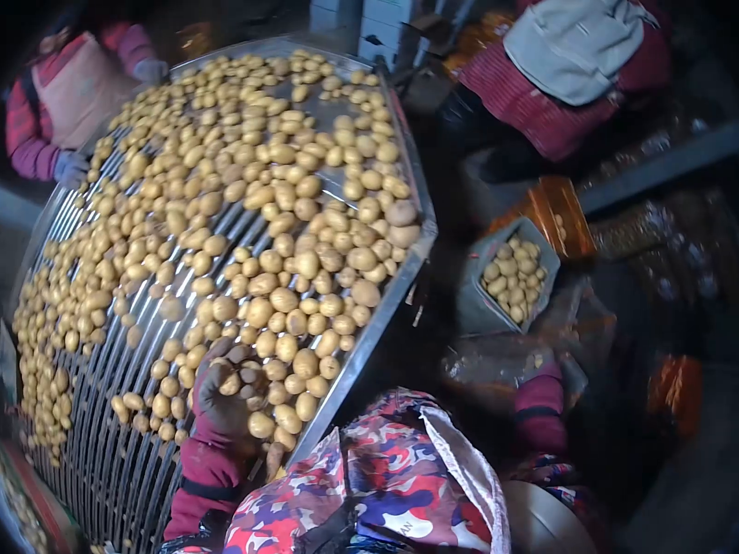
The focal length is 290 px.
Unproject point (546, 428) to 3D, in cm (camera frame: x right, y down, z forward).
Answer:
(26.6, 22.0, 32.0)

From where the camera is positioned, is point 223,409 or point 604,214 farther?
point 604,214

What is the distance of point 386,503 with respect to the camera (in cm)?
14.3

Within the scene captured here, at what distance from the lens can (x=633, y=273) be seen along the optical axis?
1.130 metres

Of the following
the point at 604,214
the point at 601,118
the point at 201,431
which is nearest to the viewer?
the point at 201,431

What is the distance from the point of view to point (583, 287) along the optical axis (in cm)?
74.1

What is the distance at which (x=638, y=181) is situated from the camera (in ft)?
2.930

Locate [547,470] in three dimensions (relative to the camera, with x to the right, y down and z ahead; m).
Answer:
(0.192, 0.203, 0.208)

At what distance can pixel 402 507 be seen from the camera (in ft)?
0.455

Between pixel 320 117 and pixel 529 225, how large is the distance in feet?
2.061

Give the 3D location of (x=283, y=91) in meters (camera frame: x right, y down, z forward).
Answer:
(-0.220, -0.479, 0.589)

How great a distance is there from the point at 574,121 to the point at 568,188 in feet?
0.956

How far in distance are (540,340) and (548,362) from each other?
428mm

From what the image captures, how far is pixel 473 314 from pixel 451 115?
30.54 inches

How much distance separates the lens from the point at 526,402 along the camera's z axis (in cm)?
44.4

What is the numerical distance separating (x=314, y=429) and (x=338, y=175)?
0.474 meters

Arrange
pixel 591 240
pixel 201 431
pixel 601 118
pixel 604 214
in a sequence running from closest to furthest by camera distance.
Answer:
pixel 201 431 → pixel 601 118 → pixel 591 240 → pixel 604 214

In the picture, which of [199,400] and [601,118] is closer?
[199,400]

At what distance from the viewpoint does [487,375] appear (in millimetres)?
893

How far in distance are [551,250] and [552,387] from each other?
1.440 ft

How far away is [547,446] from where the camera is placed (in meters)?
0.311

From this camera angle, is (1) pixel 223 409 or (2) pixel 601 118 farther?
(2) pixel 601 118

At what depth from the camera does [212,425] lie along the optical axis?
320 mm
